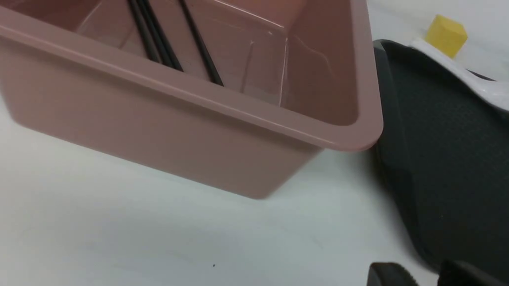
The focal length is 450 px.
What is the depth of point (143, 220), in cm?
25.0
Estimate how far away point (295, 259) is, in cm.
26.9
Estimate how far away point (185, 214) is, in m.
0.26
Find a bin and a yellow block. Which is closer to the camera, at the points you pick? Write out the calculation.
Bin: at (205, 143), depth ≈ 23.9 cm
Yellow block: at (445, 34), depth ≈ 51.6 cm
Depths: 23.9 < 51.6
Closer to the camera: bin
